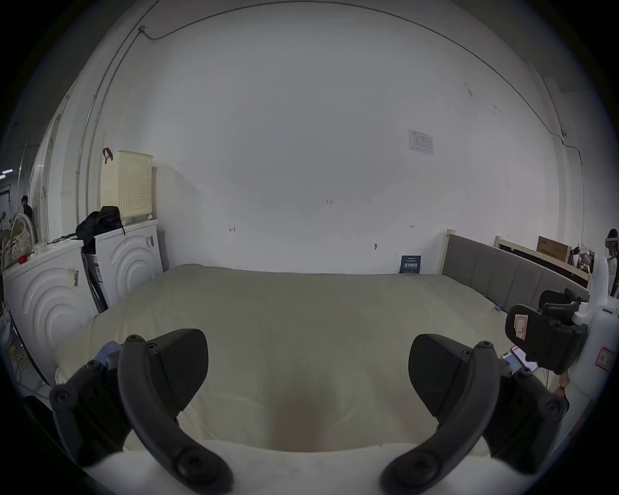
**Question:** Work out how far pixel (392, 299) is from the camera's viewpoint.
**Answer:** Approximately 32.6 inches.

**Question:** What depth does the camera see pixel (229, 360) at?
**Answer:** Approximately 17.2 inches.

**Question:** Report the depth difference of pixel (309, 228) with respect to pixel (269, 403).
**Answer:** Approximately 33.2 inches.

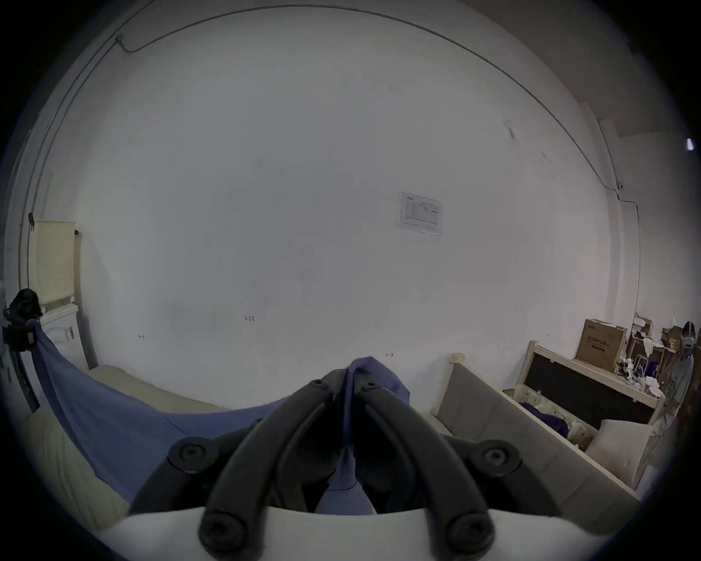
**Question:** Work out how far pixel (445, 237) is from the camera's viewpoint.
**Answer:** Approximately 34.2 inches.

**Question:** What depth does the camera see pixel (446, 279) at?
**Answer:** Approximately 35.1 inches.

**Question:** Report the depth difference of pixel (493, 323) with respect to pixel (359, 317).
**Answer:** Approximately 5.9 inches.

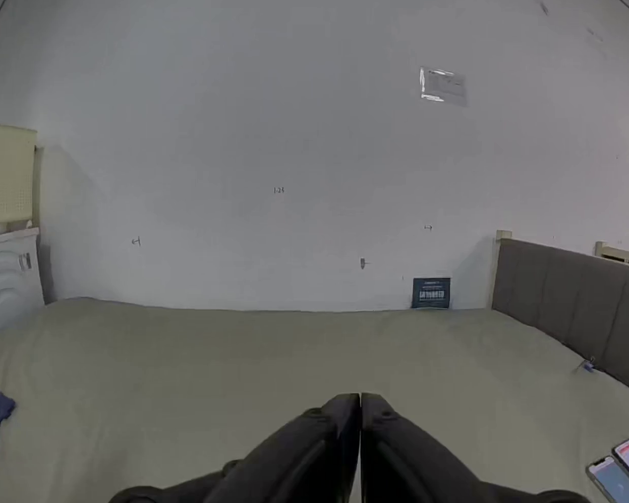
**Question:** Work out how far pixel (366, 34) is from the camera's viewpoint.
**Answer:** Approximately 39.7 inches.

**Question:** What depth does the camera see pixel (386, 373) at?
**Answer:** Approximately 24.7 inches.

